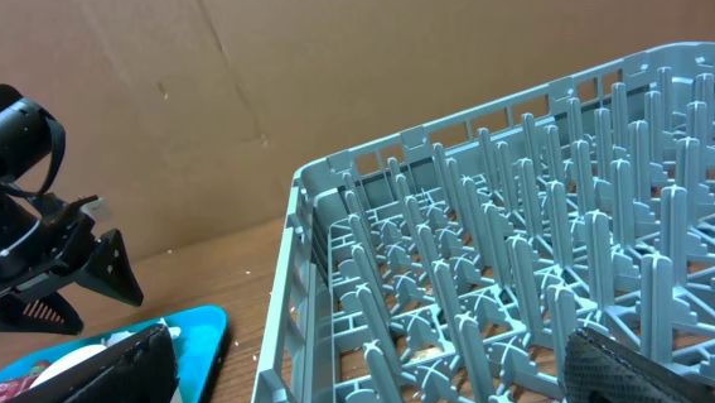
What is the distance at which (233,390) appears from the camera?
1.158ft

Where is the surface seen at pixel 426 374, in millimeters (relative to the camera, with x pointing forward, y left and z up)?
(266, -45, -113)

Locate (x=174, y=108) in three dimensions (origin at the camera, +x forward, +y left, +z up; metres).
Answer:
(0.576, 0.255, 0.131)

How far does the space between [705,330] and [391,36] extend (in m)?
0.450

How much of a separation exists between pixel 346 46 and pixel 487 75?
198 mm

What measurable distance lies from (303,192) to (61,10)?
1.288 ft

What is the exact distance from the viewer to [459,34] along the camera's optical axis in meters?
0.535

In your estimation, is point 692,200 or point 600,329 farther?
point 692,200

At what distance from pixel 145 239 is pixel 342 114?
1.255 feet

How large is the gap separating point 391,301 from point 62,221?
318mm

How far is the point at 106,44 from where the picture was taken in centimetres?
53.8

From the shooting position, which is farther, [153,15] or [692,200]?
[153,15]

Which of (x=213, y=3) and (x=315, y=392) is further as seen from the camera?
(x=213, y=3)

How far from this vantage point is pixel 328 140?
599 mm

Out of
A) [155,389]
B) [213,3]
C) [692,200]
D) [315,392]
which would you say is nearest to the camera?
[155,389]

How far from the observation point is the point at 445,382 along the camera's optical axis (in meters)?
0.260

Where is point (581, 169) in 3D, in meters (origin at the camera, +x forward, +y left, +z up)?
(0.371, -0.208, 0.029)

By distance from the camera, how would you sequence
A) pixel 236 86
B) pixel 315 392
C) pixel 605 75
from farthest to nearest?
pixel 236 86 → pixel 605 75 → pixel 315 392

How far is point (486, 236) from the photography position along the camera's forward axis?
0.377m

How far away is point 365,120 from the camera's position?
58.6cm

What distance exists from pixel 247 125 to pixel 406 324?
384mm

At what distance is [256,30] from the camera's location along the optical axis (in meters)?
0.532

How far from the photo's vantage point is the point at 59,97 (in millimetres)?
569
